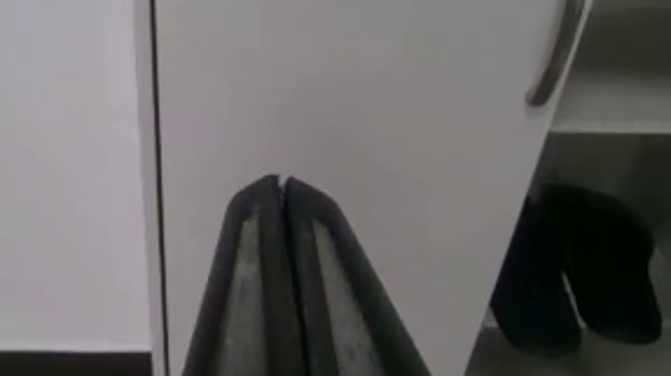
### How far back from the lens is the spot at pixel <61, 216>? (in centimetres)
~84.1 centimetres

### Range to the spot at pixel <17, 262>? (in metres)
~0.871 metres

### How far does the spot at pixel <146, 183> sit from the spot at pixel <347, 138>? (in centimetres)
~13.0 centimetres

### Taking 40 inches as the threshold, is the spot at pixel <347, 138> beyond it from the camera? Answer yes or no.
No

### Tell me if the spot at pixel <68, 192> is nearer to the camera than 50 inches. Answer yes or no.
Yes

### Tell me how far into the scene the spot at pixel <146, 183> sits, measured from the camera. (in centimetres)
~47.9 centimetres

